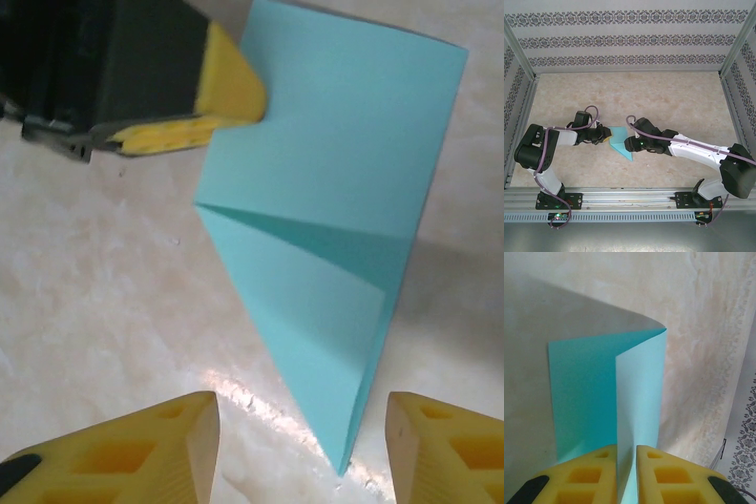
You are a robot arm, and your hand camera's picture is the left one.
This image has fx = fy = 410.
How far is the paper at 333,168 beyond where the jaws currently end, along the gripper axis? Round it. 5 inches
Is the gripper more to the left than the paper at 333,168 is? yes
